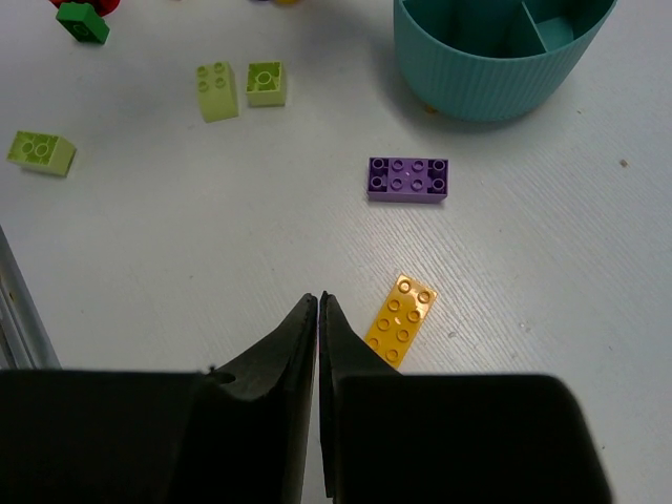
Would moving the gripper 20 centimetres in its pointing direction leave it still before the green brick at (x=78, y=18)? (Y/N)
Y

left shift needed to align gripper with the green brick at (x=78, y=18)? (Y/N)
Y

